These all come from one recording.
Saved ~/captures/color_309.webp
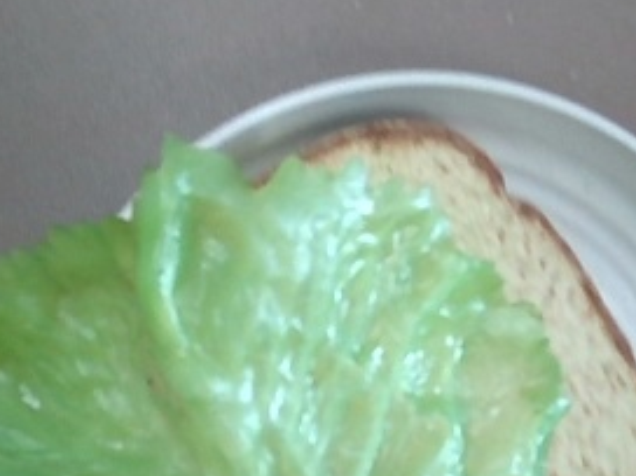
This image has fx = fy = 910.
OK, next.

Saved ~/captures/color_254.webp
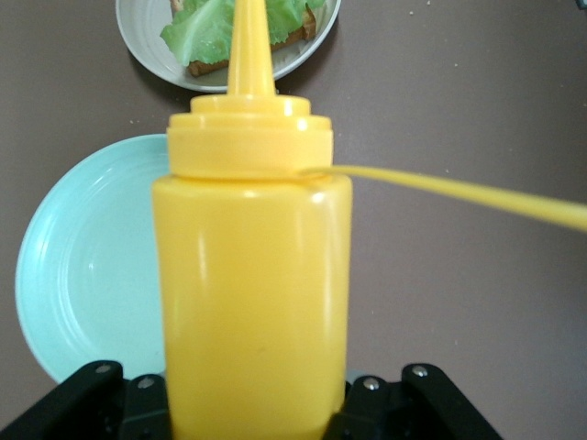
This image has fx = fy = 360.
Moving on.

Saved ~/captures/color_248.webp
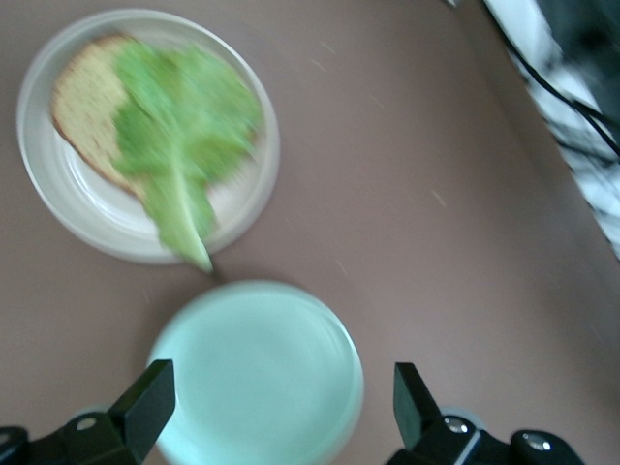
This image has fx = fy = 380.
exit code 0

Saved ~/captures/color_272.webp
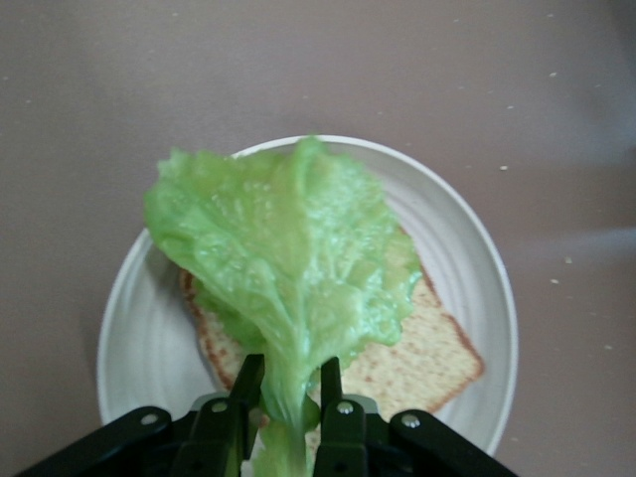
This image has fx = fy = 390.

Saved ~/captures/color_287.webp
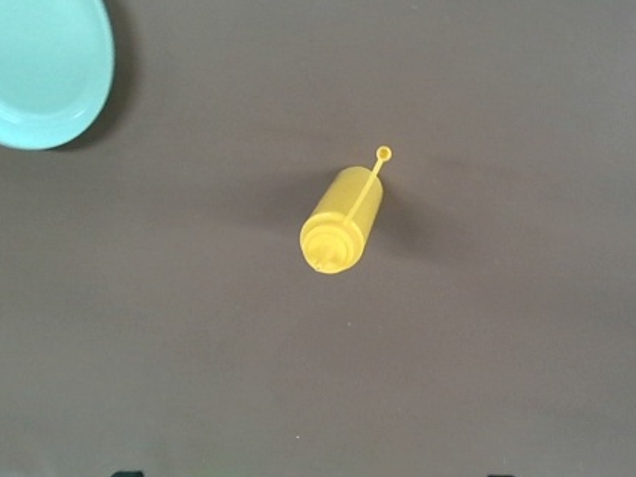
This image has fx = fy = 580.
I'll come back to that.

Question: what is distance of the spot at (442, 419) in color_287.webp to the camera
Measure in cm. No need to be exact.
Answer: 63

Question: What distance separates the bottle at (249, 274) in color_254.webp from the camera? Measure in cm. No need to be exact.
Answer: 7

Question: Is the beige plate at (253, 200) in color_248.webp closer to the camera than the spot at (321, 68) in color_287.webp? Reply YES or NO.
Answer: YES

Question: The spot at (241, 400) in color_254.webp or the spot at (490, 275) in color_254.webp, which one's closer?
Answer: spot at (241, 400) in color_254.webp

